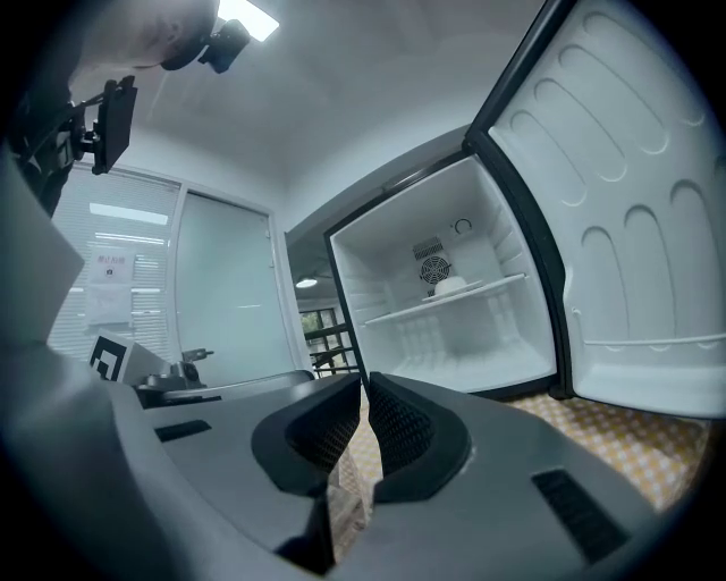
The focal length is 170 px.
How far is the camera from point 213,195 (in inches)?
44.63

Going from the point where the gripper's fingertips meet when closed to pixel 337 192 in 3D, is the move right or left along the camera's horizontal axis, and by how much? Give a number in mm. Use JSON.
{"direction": "left", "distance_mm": 243}

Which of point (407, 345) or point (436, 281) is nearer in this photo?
point (436, 281)

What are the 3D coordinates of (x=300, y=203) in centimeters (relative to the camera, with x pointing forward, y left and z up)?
(176.8, 72.2, 100.2)

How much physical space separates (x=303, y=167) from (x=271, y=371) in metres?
2.276

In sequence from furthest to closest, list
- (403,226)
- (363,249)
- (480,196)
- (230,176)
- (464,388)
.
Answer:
1. (230,176)
2. (363,249)
3. (403,226)
4. (480,196)
5. (464,388)

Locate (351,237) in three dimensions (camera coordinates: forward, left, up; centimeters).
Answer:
(44.8, 3.4, 14.5)

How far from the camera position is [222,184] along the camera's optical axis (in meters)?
1.248

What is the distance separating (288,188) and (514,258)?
2.416 meters

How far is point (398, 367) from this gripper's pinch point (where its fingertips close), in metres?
0.423

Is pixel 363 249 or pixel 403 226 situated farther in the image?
pixel 363 249

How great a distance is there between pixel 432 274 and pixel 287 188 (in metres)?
2.260

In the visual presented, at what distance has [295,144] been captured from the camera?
73.67 inches

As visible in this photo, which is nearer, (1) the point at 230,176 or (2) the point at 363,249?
(2) the point at 363,249

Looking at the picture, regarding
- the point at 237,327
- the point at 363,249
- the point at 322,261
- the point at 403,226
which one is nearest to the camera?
the point at 403,226

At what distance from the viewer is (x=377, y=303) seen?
50.2 centimetres

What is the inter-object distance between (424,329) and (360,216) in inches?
14.82

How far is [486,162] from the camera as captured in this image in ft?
0.690

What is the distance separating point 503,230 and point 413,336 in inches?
15.15

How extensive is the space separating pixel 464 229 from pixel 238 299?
1547mm

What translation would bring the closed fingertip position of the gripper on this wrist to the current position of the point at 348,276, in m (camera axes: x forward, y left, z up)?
(0.326, 0.030, 0.092)

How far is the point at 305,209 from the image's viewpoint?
171.2 cm

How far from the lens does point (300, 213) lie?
5.750 ft

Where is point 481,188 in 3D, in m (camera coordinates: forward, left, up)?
(0.277, -0.238, 0.208)

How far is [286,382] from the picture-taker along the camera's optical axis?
0.113 meters

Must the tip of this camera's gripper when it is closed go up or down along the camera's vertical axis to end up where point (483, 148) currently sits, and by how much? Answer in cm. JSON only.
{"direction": "up", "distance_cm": 27.8}

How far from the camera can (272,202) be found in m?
1.755
